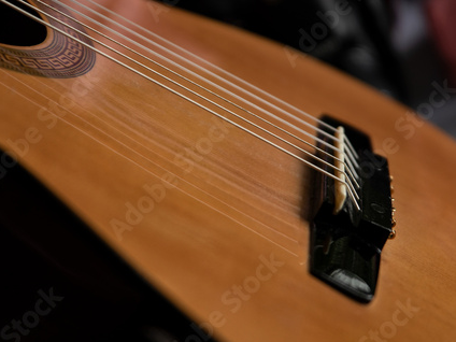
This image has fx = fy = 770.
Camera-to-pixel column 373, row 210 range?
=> 70.2 cm.
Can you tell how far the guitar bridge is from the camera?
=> 68.9 cm.
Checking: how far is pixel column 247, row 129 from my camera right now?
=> 75.6 cm.
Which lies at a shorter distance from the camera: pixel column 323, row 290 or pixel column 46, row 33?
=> Pixel column 323, row 290.
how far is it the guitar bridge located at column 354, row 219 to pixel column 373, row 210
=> 2.5 cm.
